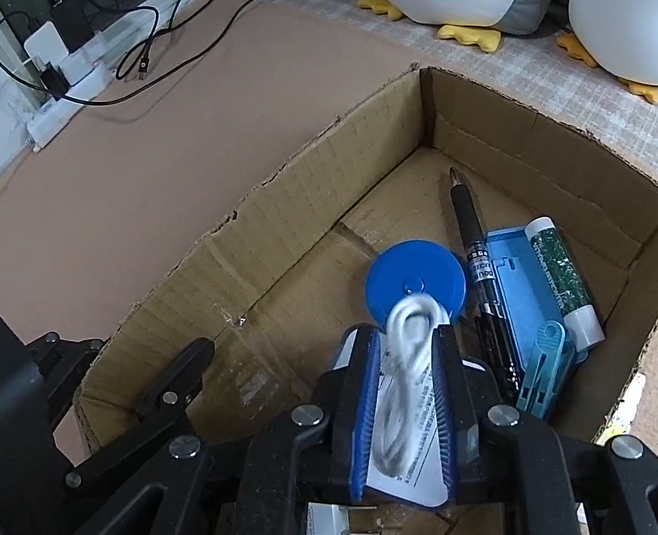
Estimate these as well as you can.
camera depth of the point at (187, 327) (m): 0.200
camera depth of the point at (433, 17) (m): 0.298
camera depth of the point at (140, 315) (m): 0.173
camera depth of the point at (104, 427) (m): 0.166
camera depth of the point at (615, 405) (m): 0.106
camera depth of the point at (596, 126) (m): 0.233
